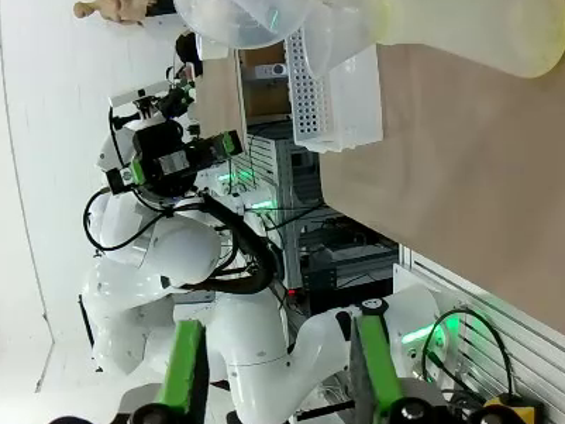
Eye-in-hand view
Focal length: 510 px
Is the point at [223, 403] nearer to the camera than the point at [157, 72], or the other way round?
The point at [223, 403].
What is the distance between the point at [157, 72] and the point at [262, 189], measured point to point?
8.4 feet.
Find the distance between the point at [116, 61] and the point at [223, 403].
9.5 feet.
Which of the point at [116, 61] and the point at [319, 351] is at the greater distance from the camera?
The point at [116, 61].
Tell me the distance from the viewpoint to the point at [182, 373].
0.4 feet.
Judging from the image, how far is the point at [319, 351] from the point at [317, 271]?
4.1 feet.
